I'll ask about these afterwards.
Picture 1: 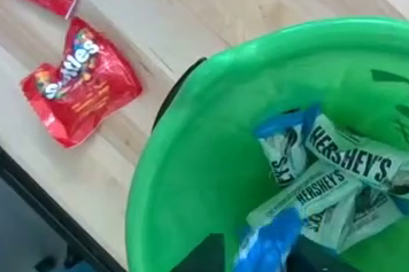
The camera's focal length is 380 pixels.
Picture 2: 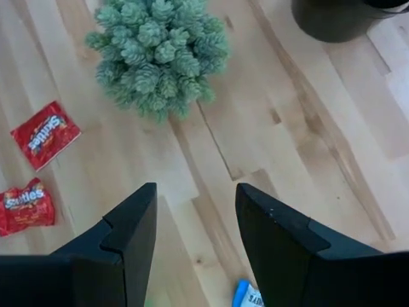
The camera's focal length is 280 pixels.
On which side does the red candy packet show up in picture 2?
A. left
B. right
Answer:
A
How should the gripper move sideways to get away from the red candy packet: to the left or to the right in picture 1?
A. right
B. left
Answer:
A
